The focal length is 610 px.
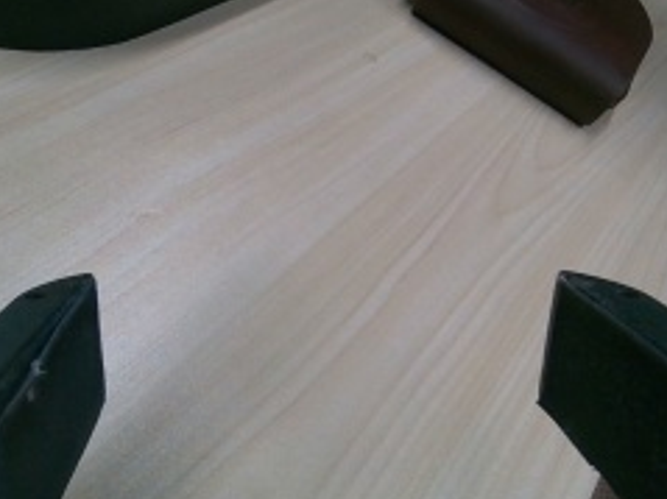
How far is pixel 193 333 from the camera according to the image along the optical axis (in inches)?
6.02

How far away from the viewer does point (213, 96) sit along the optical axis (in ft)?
0.665

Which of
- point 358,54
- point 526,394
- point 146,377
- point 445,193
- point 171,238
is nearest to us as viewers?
point 146,377

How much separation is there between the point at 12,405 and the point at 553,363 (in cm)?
7.7

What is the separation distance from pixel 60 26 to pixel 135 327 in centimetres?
10.0

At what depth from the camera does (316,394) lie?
0.158 m

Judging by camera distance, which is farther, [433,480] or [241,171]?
[241,171]

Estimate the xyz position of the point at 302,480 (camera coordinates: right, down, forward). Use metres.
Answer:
(-0.008, 0.056, 0.144)

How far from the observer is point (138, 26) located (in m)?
0.199

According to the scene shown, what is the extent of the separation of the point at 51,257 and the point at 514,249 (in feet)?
0.508

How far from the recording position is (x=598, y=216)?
0.255 metres

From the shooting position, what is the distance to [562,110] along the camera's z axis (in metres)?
0.286

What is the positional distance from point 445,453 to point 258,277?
70mm

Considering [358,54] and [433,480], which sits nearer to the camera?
[433,480]

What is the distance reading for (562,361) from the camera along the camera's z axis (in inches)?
3.71

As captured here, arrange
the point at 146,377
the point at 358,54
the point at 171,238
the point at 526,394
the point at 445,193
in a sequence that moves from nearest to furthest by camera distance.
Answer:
the point at 146,377 → the point at 171,238 → the point at 526,394 → the point at 445,193 → the point at 358,54

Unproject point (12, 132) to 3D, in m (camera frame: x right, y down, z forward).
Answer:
(-0.091, -0.033, 0.162)

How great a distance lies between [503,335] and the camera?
19.7cm

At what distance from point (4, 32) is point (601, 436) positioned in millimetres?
184

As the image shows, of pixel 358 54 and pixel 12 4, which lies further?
pixel 358 54

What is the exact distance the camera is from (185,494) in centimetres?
13.1

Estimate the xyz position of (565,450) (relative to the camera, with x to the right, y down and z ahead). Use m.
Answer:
(0.067, 0.059, 0.183)

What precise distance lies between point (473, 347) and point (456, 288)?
2.0 cm
